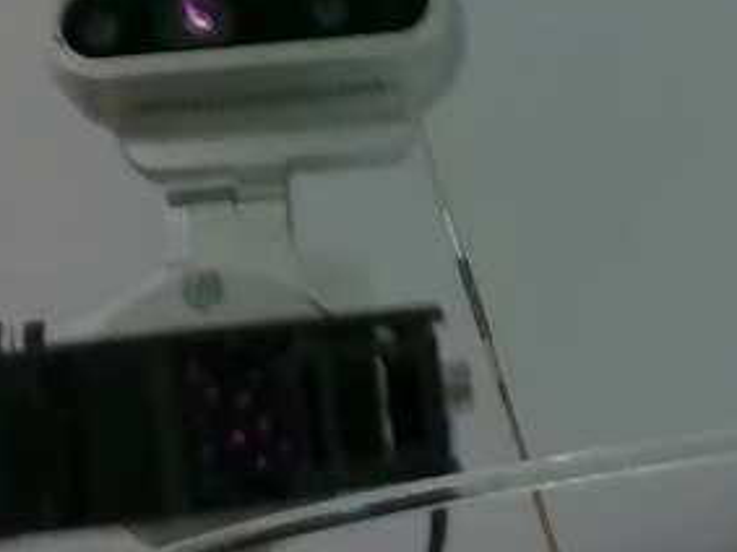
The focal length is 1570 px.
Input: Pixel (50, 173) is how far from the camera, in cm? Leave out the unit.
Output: 79.2
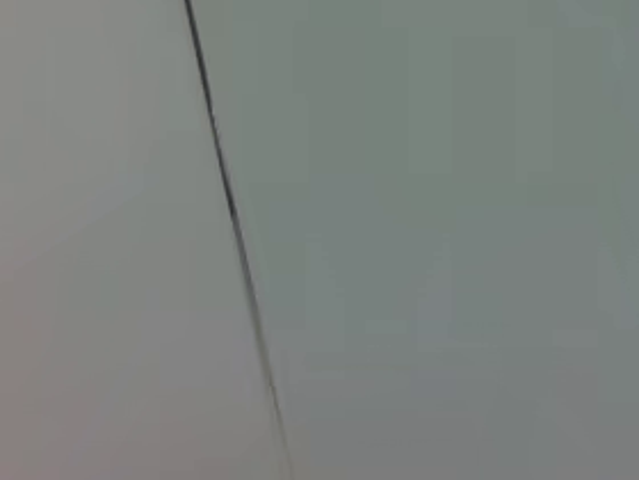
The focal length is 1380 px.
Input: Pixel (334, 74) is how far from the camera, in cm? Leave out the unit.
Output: 86.7
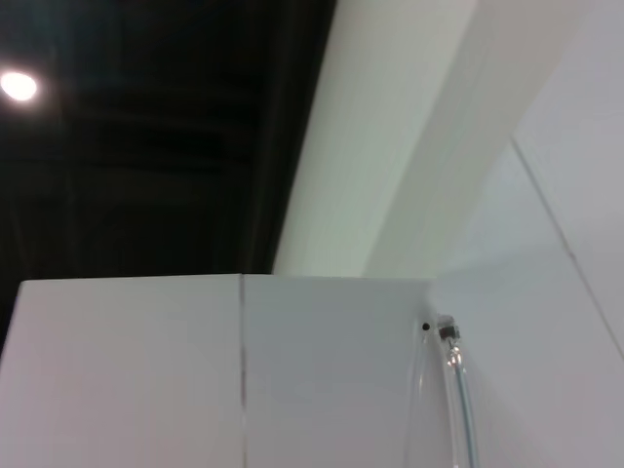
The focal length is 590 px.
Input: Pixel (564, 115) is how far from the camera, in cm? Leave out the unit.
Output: 70.7
